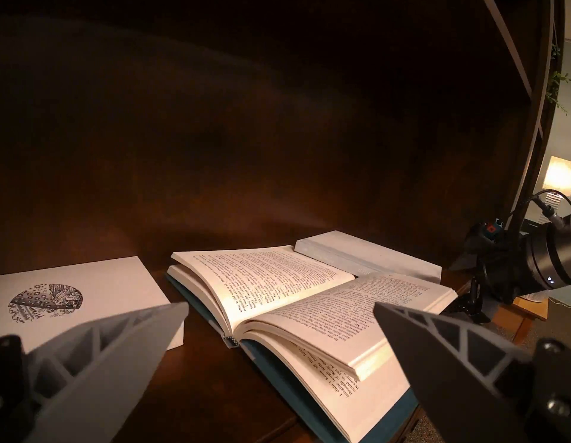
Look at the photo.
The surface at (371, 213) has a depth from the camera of 0.752 m.
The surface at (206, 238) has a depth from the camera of 0.450 m.
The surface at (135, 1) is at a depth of 0.275 m.
